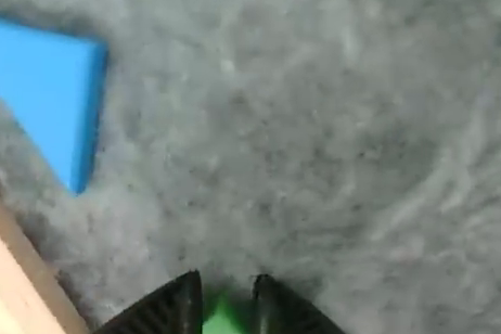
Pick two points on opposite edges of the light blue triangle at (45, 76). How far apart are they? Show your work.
True size ~ 2.5 cm
Opposite edges: (7, 105), (95, 41)
Apparent size = sqrt((95 - 7)**2 + (105 - 41)**2) = 109 px
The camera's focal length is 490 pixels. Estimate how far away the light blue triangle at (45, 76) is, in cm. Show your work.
Distance = focal length * true size / apparent size = 490 * 2.5 / 109 = 11.2 cm
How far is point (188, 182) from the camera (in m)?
0.117
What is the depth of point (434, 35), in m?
0.100
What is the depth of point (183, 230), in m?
0.120
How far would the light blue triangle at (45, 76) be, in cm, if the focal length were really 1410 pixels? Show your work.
Distance = focal length * true size / apparent size = 1410 * 2.5 / 109 = 32.3 cm
